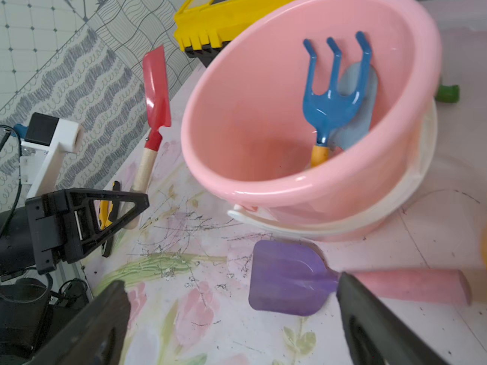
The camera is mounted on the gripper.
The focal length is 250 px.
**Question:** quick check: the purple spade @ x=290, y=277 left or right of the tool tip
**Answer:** right

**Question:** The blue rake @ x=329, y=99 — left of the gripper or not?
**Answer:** no

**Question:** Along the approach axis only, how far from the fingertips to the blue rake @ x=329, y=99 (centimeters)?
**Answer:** 21.0

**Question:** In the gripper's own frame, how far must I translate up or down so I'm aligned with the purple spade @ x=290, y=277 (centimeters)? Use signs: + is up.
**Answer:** -17.1

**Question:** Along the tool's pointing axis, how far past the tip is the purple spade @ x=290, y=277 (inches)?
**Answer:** 5.5

